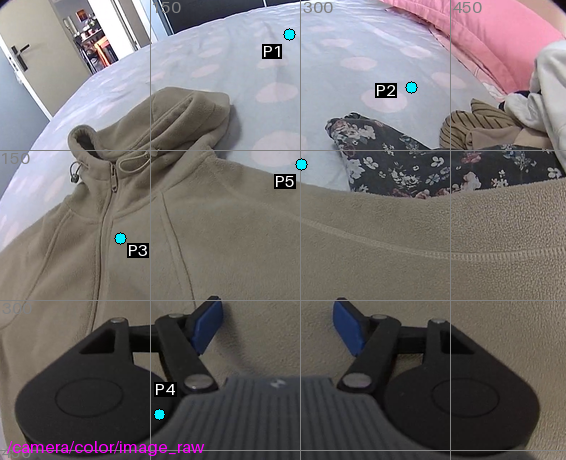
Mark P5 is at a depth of 31 cm.
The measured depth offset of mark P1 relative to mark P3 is 34 cm.
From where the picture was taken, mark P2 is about 37 cm away.
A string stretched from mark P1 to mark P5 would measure 54 cm.
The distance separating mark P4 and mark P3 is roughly 26 cm.
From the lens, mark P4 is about 4 cm away.
